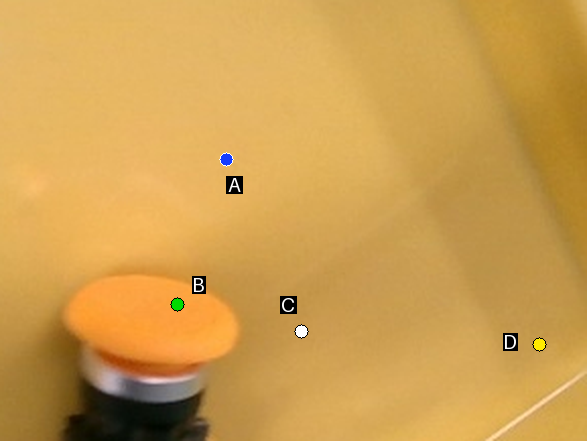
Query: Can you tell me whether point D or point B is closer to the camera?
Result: point B
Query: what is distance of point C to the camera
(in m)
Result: 0.210 metres
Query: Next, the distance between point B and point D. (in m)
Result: 0.115 metres
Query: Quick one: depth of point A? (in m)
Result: 0.192 metres
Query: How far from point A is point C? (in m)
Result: 0.051 metres
